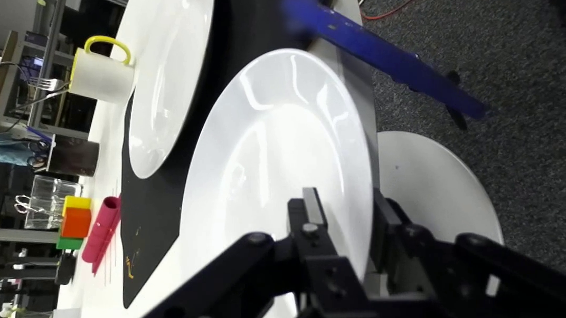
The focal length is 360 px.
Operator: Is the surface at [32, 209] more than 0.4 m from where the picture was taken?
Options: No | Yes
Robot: Yes
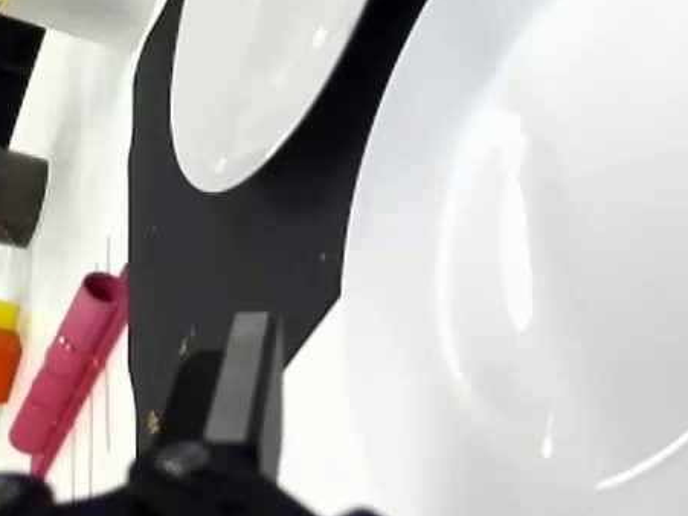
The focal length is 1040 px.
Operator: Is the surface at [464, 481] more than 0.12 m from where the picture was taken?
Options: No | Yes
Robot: Yes
